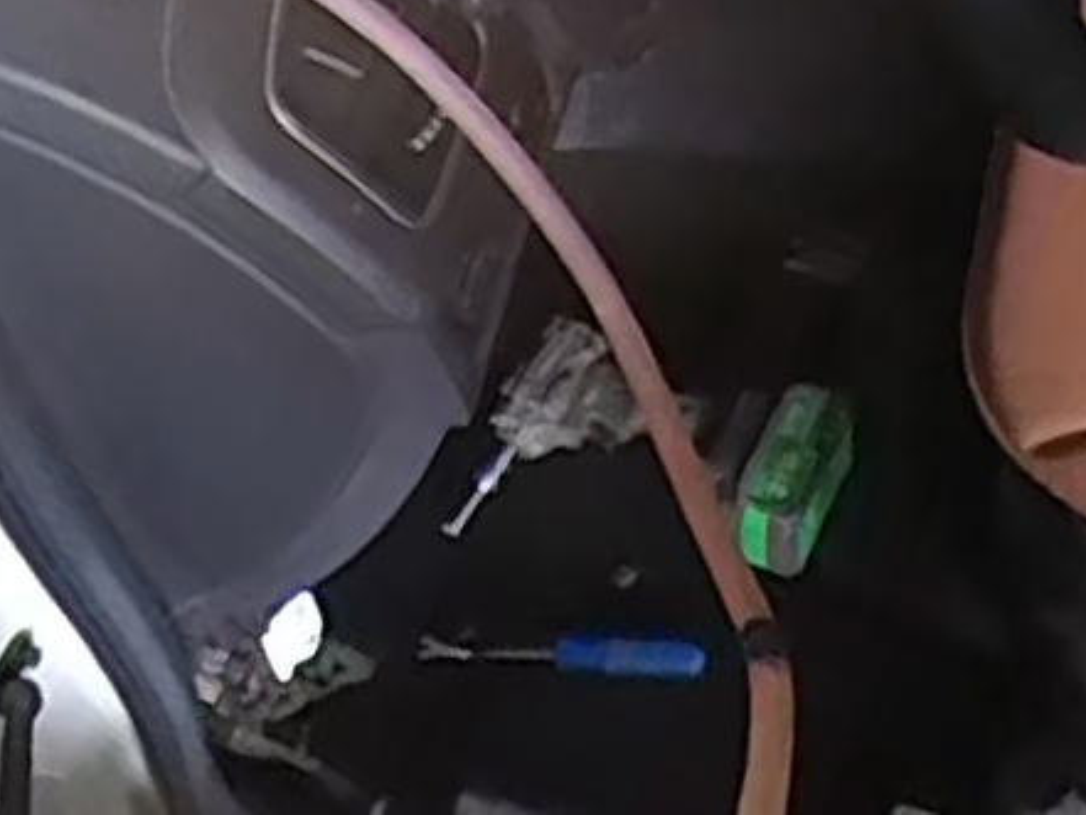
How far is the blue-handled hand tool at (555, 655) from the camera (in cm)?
112.0
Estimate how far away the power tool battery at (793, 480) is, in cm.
113.5
